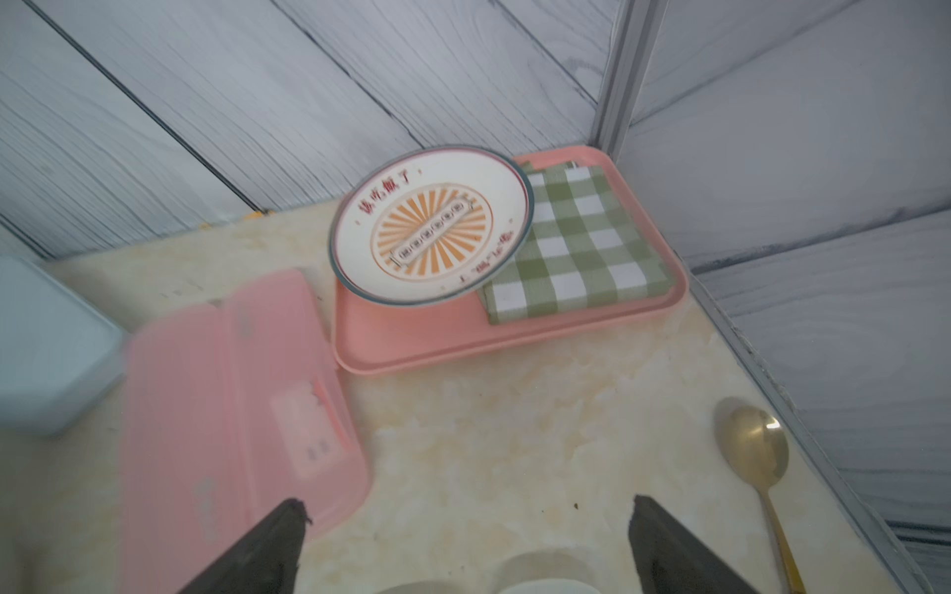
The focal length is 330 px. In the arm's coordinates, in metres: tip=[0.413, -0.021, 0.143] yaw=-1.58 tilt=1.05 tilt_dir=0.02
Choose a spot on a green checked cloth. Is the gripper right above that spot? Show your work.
Green checked cloth: pixel (576, 246)
Where the gripper would land: (482, 527)
Gap right in the picture ≈ 0.085 m
Gap up in the picture ≈ 0.194 m
Picture right, in the arm's axes = (cos(yaw), sin(yaw)) = (cos(-1.58), sin(-1.58)) = (-0.009, -1.000)
Picture up, in the arm's axes = (-sin(yaw), cos(yaw)) = (1.000, -0.009)
Move = gap right * picture right + gap up * picture up = 0.085 * (-0.009, -1.000) + 0.194 * (1.000, -0.009) = (0.193, -0.087) m
Goal = tip + move = (0.413, -0.021) + (0.193, -0.087) = (0.606, -0.108) m
Distance to move = sqrt(0.193^2 + (-0.087)^2) = 0.212 m
Lined up (within 0.02 m)? 0.212 >= 0.02, so no
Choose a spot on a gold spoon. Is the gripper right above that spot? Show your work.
Gold spoon: pixel (756, 452)
Where the gripper would land: (482, 527)
Gap right in the picture ≈ 0.184 m
Gap up in the picture ≈ 0.041 m
Picture right, in the arm's axes = (cos(yaw), sin(yaw)) = (cos(-1.58), sin(-1.58)) = (-0.009, -1.000)
Picture up, in the arm's axes = (-sin(yaw), cos(yaw)) = (1.000, -0.009)
Move = gap right * picture right + gap up * picture up = 0.184 * (-0.009, -1.000) + 0.041 * (1.000, -0.009) = (0.039, -0.184) m
Goal = tip + move = (0.413, -0.021) + (0.039, -0.184) = (0.452, -0.205) m
Distance to move = sqrt(0.039^2 + (-0.184)^2) = 0.188 m
Lined up (within 0.02 m)? 0.188 >= 0.02, so no
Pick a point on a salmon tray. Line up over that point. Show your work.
Salmon tray: pixel (437, 339)
Where the gripper would land: (482, 527)
Gap right in the picture ≈ -0.035 m
Gap up in the picture ≈ 0.121 m
Picture right, in the arm's axes = (cos(yaw), sin(yaw)) = (cos(-1.58), sin(-1.58)) = (-0.009, -1.000)
Picture up, in the arm's axes = (-sin(yaw), cos(yaw)) = (1.000, -0.009)
Move = gap right * picture right + gap up * picture up = -0.035 * (-0.009, -1.000) + 0.121 * (1.000, -0.009) = (0.121, 0.034) m
Goal = tip + move = (0.413, -0.021) + (0.121, 0.034) = (0.534, 0.013) m
Distance to move = sqrt(0.121^2 + 0.034^2) = 0.126 m
Lined up to begin with (within 0.02 m)? 0.126 >= 0.02, so no
